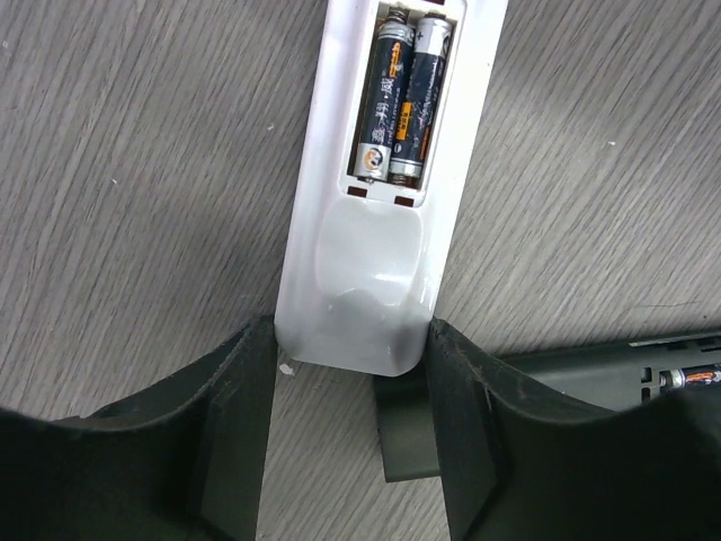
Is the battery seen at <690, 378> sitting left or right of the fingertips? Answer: The side of the gripper that the battery seen at <690, 378> is on is the right.
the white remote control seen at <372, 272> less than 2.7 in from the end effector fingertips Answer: yes
